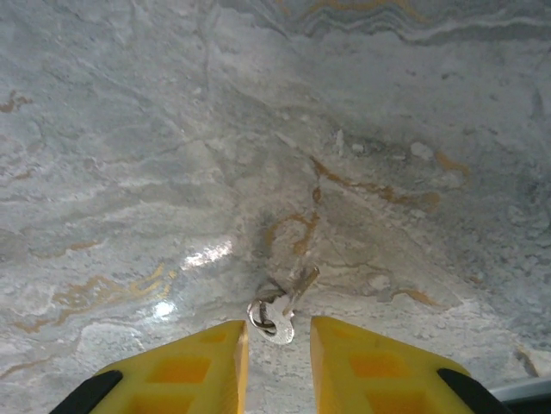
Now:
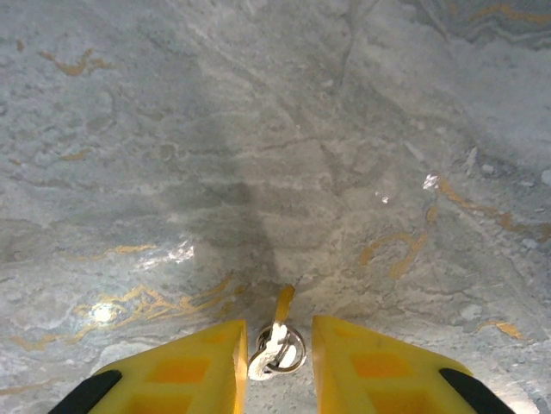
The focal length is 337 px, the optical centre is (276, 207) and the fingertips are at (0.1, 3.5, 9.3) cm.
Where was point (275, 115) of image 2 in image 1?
[162, 123]
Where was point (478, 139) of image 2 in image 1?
[341, 121]
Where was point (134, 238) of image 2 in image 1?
[82, 236]
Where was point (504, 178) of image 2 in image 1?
[375, 154]
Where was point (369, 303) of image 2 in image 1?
[283, 279]
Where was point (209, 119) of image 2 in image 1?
[113, 134]
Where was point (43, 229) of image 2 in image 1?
[16, 235]
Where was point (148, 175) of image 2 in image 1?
[80, 184]
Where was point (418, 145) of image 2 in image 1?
[288, 134]
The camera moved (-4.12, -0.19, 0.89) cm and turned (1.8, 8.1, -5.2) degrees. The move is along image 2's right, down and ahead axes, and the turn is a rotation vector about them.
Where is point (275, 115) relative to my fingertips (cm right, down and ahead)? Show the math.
In image 1: (162, 123)
Lens distortion: small
With the camera's turn undone = (162, 123) rotated by (-1.8, -8.1, 5.2) degrees = (115, 117)
Shift in x = 115 - 275 = -160 px
Pixels from centre = 115 - 276 = -161 px
Depth = (focal length * move right - pixels from centre * move ahead) / shift = (337 * (-4.12) - (-161) * 0.89) / (-160) = (-1388.44 - (-143.29)) / (-160) = -1245.15 / (-160) = 7.8 cm
Right of the camera = (x - centre x) * depth / focal length = (275 - 276) * 7.8 / 337 = 0.0 cm
Down from the camera = (y - centre y) * depth / focal length = (115 - 207) * 7.8 / 337 = -2.1 cm
From the fingertips = (right, down, depth) - fingertips = (0.0, -2.1, 7.8) - (0.1, 3.5, 9.3) = (-0.1, -5.6, -1.5) cm
Between the fingers? no
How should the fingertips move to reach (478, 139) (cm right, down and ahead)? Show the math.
In image 1: (341, 121)
Lens distortion: small
With the camera's turn undone = (341, 121) rotated by (-1.8, -8.1, 5.2) degrees = (299, 138)
Shift in x = 299 - 478 = -179 px
Pixels from centre = 299 - 276 = 23 px
Depth = (focal length * move right - pixels from centre * move ahead) / shift = (337 * (-4.12) - 23 * 0.89) / (-179) = (-1388.44 - 20.47) / (-179) = -1408.91 / (-179) = 7.9 cm
Right of the camera = (x - centre x) * depth / focal length = (478 - 276) * 7.9 / 337 = 4.7 cm
Down from the camera = (y - centre y) * depth / focal length = (139 - 207) * 7.9 / 337 = -1.6 cm
From the fingertips = (right, down, depth) - fingertips = (4.7, -1.6, 7.9) - (0.1, 3.5, 9.3) = (4.6, -5.1, -1.4) cm
Between the fingers? no
